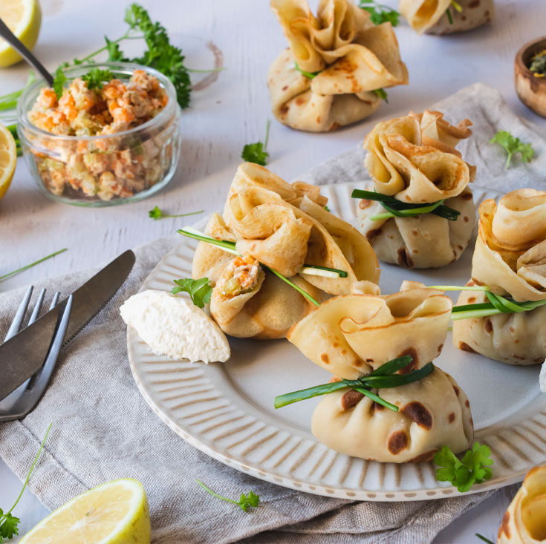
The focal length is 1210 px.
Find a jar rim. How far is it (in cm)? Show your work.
Location: (111, 67)
Endpoints: (17, 113), (174, 92)
Span in the image = √((174 - 17)² + (113 - 92)²) = 158 px
True span ≈ 10.7 cm
Distance = focal length × true span / span in the image = 1210 × 10.7 / 158 = 81.9 cm
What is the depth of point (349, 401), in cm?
56.6
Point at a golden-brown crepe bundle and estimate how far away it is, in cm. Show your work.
Location: (374, 329)
Endpoints: (293, 343), (449, 318)
Span in the image = √((449 - 293)² + (343 - 318)²) = 158 px
True span ≈ 7.2 cm
Distance = focal length × true span / span in the image = 1210 × 7.2 / 158 = 55.1 cm
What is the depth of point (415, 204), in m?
0.682
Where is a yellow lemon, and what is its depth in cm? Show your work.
Location: (99, 518)
Endpoints: (23, 537), (146, 506)
Span in the image = √((146 - 23)² + (537 - 506)²) = 127 px
True span ≈ 5.7 cm
Distance = focal length × true span / span in the image = 1210 × 5.7 / 127 = 54.3 cm
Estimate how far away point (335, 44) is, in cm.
81.9
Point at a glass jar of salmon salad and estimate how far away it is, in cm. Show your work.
Location: (102, 135)
Endpoints: (21, 147), (177, 123)
Span in the image = √((177 - 21)² + (147 - 123)²) = 158 px
True span ≈ 10.4 cm
Distance = focal length × true span / span in the image = 1210 × 10.4 / 158 = 79.6 cm
